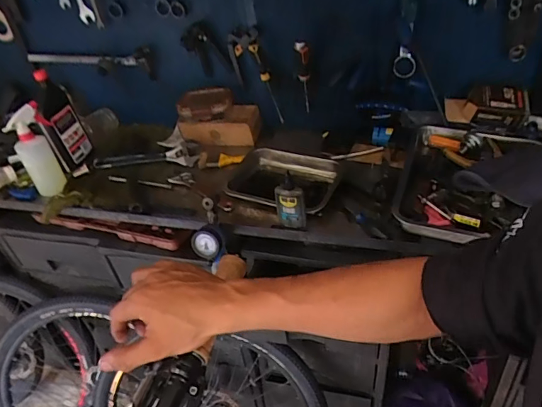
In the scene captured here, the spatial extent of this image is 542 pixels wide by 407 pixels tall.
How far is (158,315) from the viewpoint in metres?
0.439

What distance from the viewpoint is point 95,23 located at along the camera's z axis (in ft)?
3.885

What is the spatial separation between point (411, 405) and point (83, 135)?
1.239 metres

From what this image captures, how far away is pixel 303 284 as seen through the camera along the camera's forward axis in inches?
17.81

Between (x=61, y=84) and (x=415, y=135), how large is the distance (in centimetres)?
104.0

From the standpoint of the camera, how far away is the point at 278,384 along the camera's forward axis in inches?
48.63

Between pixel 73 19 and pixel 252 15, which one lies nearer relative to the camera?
pixel 252 15

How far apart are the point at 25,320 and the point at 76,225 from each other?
0.325m

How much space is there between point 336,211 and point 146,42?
2.287 ft

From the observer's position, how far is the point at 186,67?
118.6cm

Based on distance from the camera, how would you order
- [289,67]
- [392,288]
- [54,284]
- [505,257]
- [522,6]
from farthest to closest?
1. [54,284]
2. [289,67]
3. [522,6]
4. [392,288]
5. [505,257]

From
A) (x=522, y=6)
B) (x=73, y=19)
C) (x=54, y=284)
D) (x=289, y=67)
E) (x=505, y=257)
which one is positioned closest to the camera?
(x=505, y=257)

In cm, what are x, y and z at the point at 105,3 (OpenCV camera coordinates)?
(-42.6, -51.7, 113.2)

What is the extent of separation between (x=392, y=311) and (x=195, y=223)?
592 millimetres

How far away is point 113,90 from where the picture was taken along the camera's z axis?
1264 millimetres

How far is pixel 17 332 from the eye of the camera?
121.8 centimetres

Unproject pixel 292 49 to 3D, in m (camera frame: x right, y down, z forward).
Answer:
(0.050, -0.356, 0.993)

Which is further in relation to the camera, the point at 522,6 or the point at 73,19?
the point at 73,19

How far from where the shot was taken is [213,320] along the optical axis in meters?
0.438

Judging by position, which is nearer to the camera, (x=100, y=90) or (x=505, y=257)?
(x=505, y=257)

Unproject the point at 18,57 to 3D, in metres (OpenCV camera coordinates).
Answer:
(-0.748, -0.434, 1.307)

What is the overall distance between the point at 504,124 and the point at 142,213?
33.18 inches

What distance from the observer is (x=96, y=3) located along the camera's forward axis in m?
1.146
